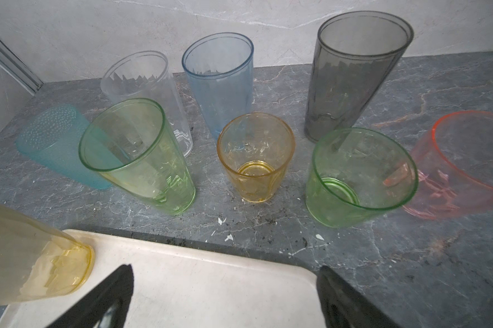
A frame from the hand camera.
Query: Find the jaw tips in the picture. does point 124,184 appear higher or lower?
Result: In the picture, point 124,184 appears higher than the jaw tips.
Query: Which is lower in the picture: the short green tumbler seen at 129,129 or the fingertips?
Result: In the picture, the fingertips appear lower than the short green tumbler seen at 129,129.
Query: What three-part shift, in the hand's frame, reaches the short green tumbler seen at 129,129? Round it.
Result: 4 inches left, 1 inch up and 5 inches forward to get there.
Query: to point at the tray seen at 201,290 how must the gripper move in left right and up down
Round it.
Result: Move 1 inch left and 5 inches down to align with the tray.
